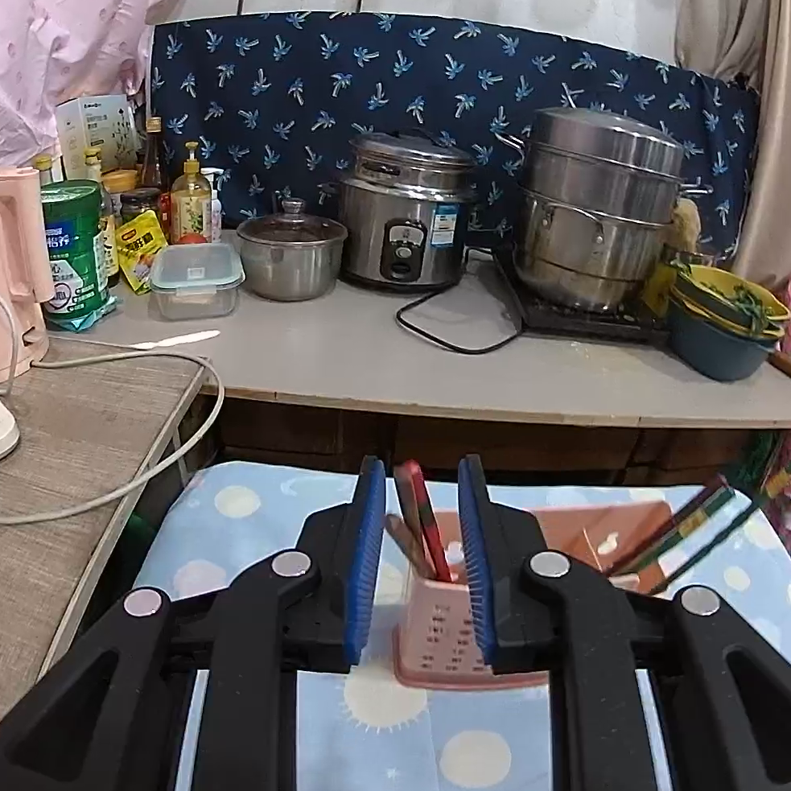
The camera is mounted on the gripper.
- Which is farther out, the green can at (x=72, y=204) or the rice cooker at (x=408, y=194)?
- the rice cooker
- What is the distance between the camera and the small pot at (x=291, y=252)?
- 76.0 centimeters
- Quick one: is the small pot at (x=291, y=252) under 31 centimeters wide? True or false?
- true
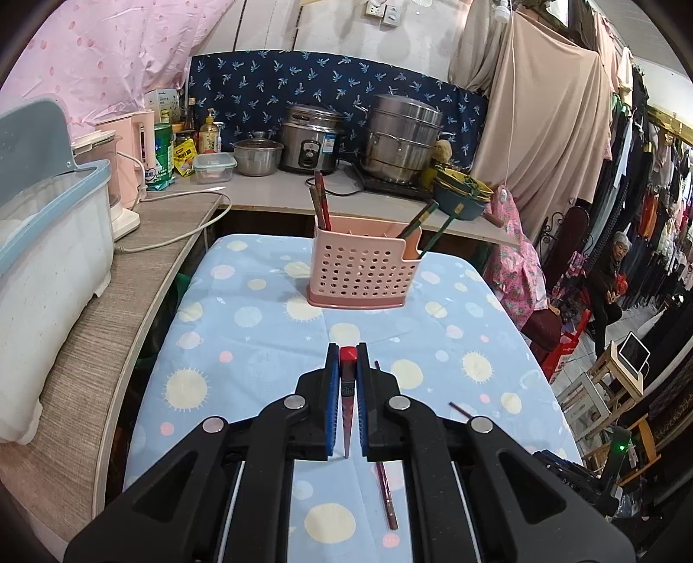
- What is the distance between the camera and the pink perforated utensil basket at (x=362, y=266)?
- 42.9 centimeters
- Quick one: is the pink perforated utensil basket at (x=362, y=266) under 9.3 centimeters wide? True or false?
- false
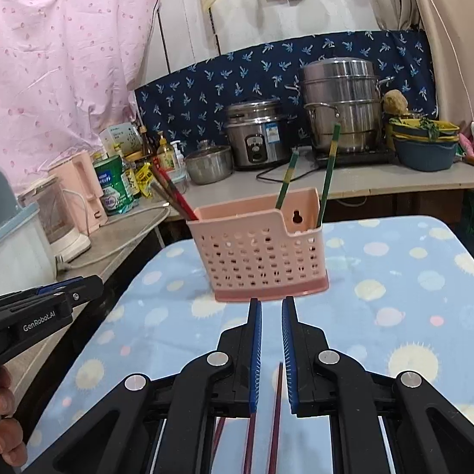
- What is the distance between the camera and the pink perforated utensil holder at (x=258, y=250)?
- 37.1 centimeters
- Quick one: is the pink perforated utensil holder at (x=258, y=250) under 26 centimeters wide? True or false?
- true
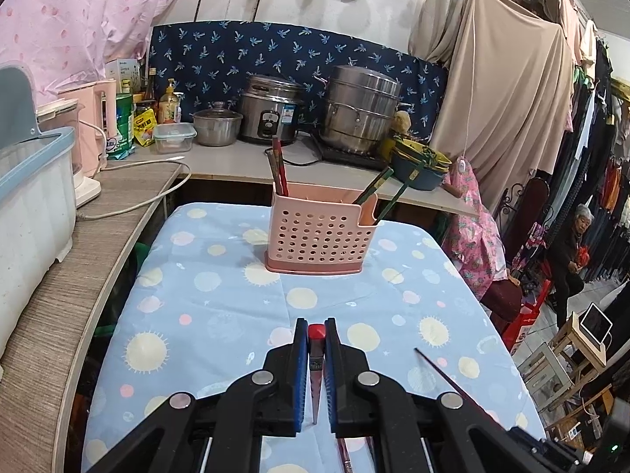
- What is the distance between the camera and the pink perforated utensil basket at (x=318, y=233)?
- 44.3 centimeters
